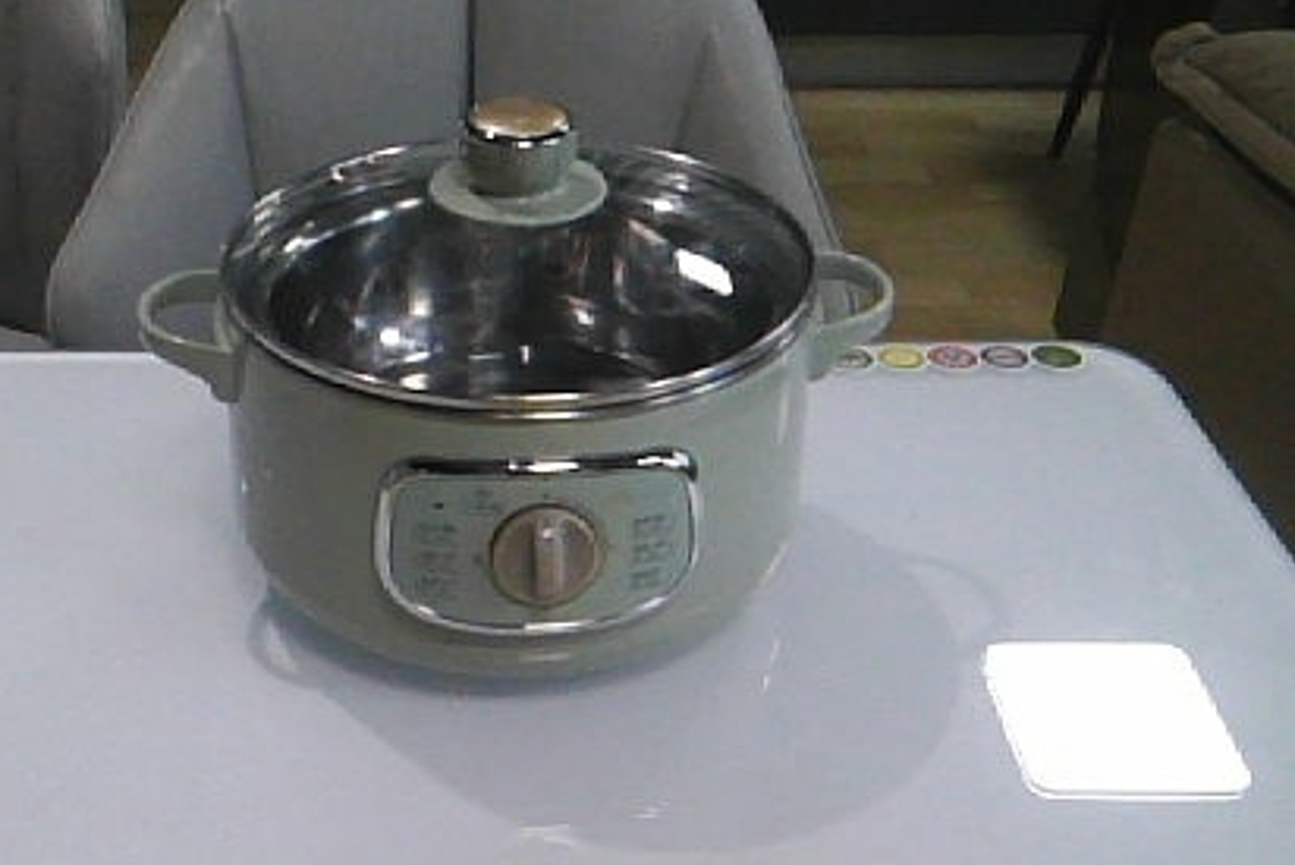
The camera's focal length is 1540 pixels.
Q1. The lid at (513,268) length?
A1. 23.2 cm

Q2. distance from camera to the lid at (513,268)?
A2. 59.2 cm

